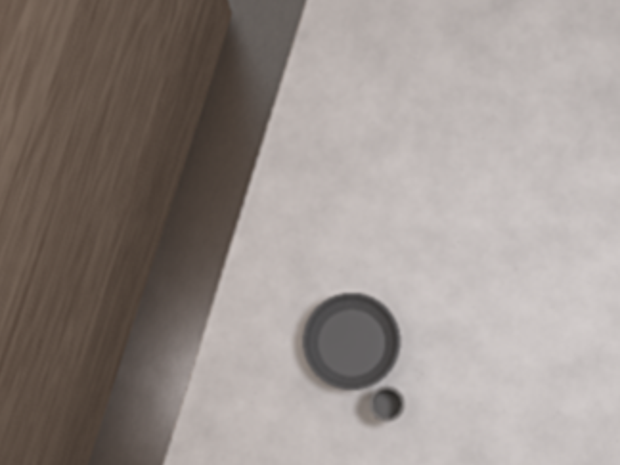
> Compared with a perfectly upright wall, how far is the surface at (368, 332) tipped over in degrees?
89°
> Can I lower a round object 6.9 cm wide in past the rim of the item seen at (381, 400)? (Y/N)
N
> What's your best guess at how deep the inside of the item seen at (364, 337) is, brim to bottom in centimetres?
2.2 cm
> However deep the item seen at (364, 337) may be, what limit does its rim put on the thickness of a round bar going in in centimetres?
10.9 cm
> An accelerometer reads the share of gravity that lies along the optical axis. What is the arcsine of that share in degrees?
77°
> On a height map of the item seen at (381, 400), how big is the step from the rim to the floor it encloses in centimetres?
3.3 cm
